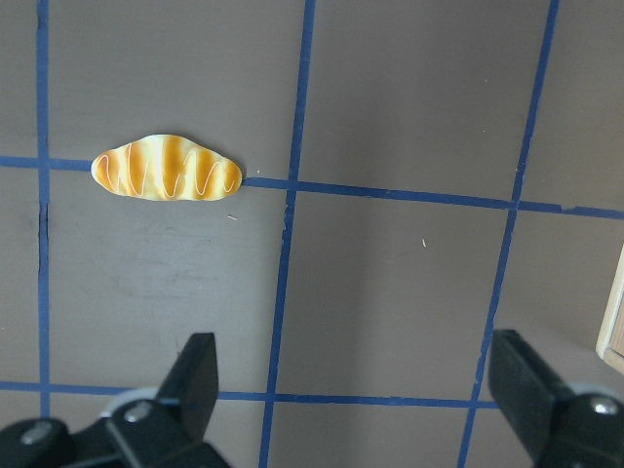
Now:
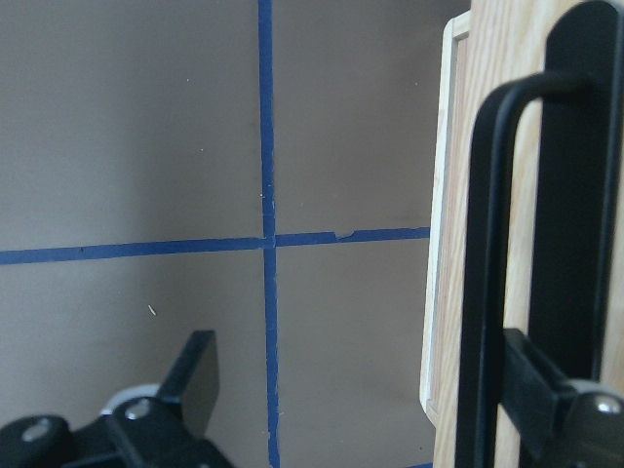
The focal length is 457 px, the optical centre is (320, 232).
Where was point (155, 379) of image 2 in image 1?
[413, 295]
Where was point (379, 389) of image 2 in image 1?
[567, 334]
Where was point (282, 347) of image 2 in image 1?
[505, 287]
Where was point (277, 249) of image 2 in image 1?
[518, 211]
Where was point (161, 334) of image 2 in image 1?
[425, 262]
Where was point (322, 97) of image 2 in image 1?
[573, 103]
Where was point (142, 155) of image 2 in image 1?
[444, 130]
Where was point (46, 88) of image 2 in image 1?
[395, 76]
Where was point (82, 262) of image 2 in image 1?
[387, 201]
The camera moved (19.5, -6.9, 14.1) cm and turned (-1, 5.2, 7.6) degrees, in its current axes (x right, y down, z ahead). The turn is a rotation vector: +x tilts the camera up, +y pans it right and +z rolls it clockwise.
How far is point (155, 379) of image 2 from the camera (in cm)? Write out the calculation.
Same point in image 1: (413, 295)
Lens distortion: small
With the camera's turn undone = (413, 295) rotated by (1, -5.2, -7.6) degrees = (377, 276)
Shift in x = 377 - 155 = 222 px
Pixels from centre = 377 - 320 = 57 px
Depth = (focal length · move right - pixels from centre · move ahead) / shift = (457 · 19.5 - 57 · 14.1) / 222 = (8911.5 - 803.7) / 222 = 8107.8 / 222 = 36.5 cm
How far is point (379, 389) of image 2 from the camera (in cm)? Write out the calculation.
Same point in image 1: (567, 334)
Lens distortion: small
With the camera's turn undone = (567, 334) rotated by (1, -5.2, -7.6) degrees = (525, 292)
Shift in x = 525 - 379 = 146 px
Pixels from centre = 525 - 320 = 205 px
Depth = (focal length · move right - pixels from centre · move ahead) / shift = (457 · 19.5 - 205 · 14.1) / 146 = (8911.5 - 2890.5) / 146 = 6021 / 146 = 41.2 cm
